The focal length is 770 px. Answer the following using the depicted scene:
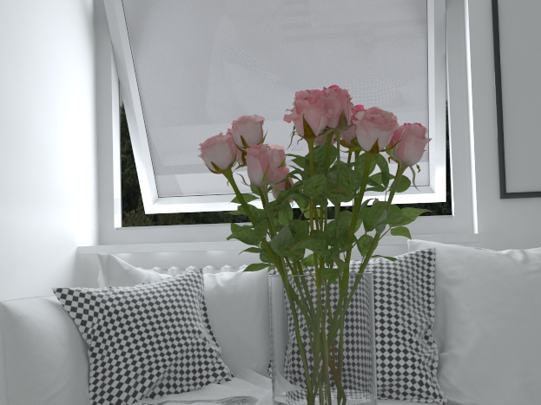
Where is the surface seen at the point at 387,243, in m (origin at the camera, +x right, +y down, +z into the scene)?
(0.40, 0.14, 2.63)

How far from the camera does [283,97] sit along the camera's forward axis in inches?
123

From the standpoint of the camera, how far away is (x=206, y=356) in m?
2.13

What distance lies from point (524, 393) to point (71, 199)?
166 centimetres

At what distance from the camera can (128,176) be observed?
7.46 meters

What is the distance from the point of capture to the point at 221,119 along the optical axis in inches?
126

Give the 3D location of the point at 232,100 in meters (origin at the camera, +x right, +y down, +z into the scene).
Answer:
(-0.16, -0.42, 3.15)

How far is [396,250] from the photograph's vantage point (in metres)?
2.70

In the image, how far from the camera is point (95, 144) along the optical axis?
119 inches

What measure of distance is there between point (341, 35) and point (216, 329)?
131cm

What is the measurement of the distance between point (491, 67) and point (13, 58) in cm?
159

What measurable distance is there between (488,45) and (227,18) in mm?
986

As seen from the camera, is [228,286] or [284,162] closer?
[284,162]

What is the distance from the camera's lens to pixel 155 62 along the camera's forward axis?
3122mm

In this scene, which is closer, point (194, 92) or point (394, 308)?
point (394, 308)

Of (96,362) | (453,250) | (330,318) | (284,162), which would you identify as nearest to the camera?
(330,318)

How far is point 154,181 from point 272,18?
34.7 inches

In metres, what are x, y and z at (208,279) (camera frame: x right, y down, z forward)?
(-0.19, 0.24, 2.39)

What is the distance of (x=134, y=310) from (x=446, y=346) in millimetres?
872

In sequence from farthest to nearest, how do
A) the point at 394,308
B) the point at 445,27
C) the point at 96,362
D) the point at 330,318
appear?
the point at 445,27 > the point at 394,308 > the point at 96,362 > the point at 330,318

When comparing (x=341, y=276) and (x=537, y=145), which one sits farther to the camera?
(x=537, y=145)

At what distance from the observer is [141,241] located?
2.99 m

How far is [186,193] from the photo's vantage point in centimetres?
337
